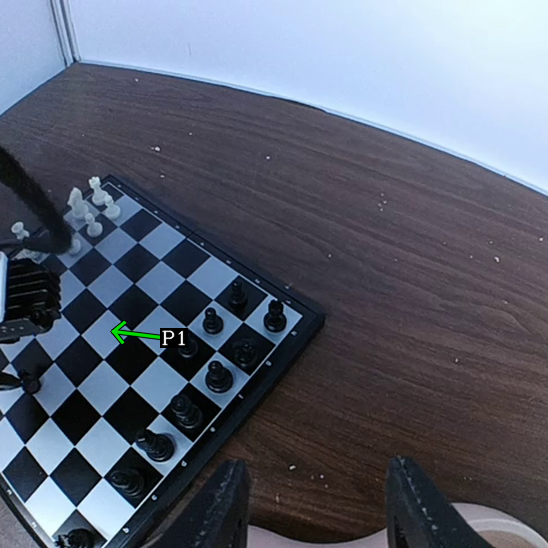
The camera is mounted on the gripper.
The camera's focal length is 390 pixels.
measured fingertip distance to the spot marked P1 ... 0.24 m.
